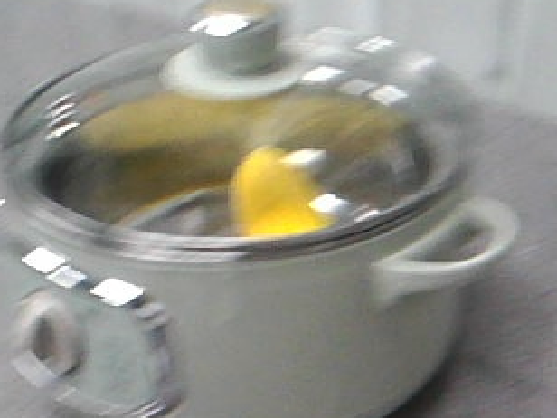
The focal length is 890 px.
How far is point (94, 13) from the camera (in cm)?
99.4
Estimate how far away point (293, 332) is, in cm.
39.2
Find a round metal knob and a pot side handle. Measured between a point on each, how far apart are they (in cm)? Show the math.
Round metal knob: pixel (236, 28), depth ≈ 41.2 cm
Pot side handle: pixel (405, 272), depth ≈ 38.5 cm
Offset in the image plane ≈ 13.7 cm
Depth offset = 41.2 - 38.5 = 2.7 cm
Total distance = sqrt(offset in the image plane^2 + depth offset^2) = sqrt(13.7^2 + 2.7^2) = 14.0 cm
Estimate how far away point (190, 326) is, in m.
0.38
